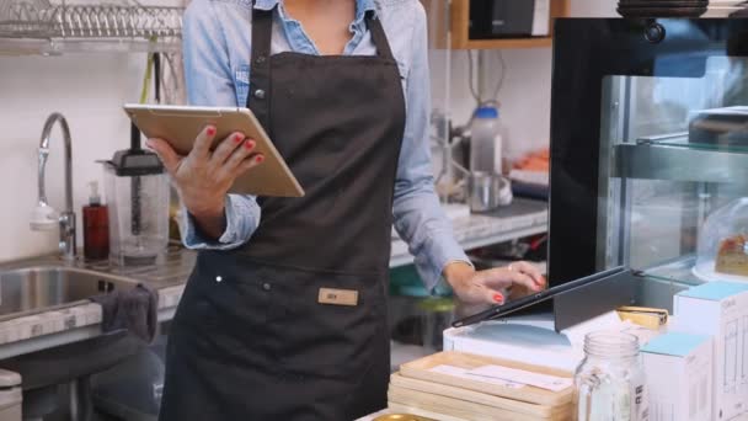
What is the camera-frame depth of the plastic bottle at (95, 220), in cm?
422.6
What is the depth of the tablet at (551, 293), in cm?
277.6
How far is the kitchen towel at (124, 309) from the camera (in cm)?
377.4
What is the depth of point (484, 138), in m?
5.290
